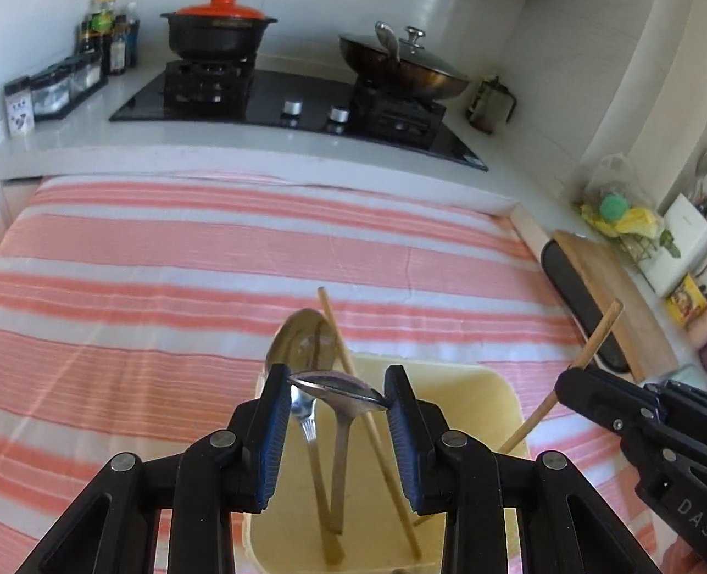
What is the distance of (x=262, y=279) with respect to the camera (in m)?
0.36

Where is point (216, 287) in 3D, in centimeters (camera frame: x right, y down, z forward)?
(-14.3, 0.0, 33.4)

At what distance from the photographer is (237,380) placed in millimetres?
276

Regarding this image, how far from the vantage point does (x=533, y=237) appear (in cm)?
58.0

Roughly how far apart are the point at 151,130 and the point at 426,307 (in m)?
0.49

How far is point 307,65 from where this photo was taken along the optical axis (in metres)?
0.84

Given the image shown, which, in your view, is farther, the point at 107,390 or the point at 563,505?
the point at 107,390

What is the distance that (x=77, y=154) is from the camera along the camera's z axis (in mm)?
358

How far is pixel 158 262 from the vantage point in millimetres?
330

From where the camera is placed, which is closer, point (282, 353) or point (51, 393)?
point (282, 353)

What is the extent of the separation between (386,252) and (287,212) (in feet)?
0.48

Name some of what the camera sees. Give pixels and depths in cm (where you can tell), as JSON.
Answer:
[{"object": "metal spoon", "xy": [338, 391], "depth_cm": 11.6}, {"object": "cream utensil holder", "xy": [476, 402], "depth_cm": 20.8}, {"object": "chopstick", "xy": [384, 465]}, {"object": "larger spoon", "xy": [302, 339], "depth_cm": 16.3}, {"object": "fork", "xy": [307, 422]}]

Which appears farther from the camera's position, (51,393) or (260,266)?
(260,266)

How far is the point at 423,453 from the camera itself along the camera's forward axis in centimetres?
7.4

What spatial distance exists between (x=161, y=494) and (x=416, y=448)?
0.06 m

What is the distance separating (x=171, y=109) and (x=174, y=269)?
1.172ft

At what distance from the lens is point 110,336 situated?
0.26 m

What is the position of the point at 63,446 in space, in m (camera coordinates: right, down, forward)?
(-0.233, 0.131, 0.176)
